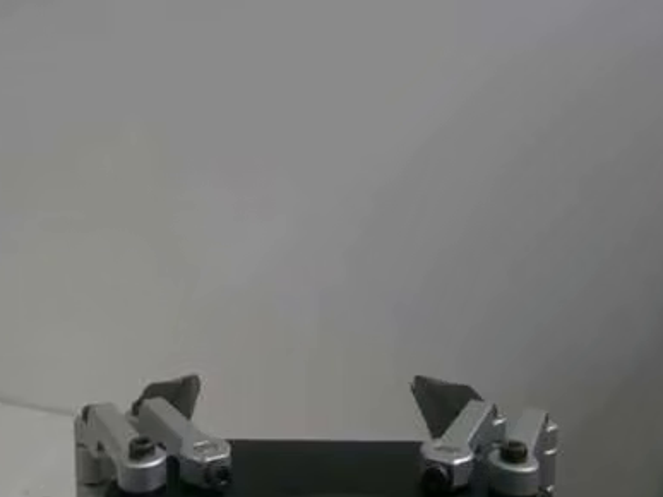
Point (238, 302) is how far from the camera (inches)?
22.2
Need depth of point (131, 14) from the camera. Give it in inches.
21.3
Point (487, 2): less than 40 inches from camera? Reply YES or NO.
YES.
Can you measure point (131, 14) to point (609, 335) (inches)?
22.2
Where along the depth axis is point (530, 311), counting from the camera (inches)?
22.6
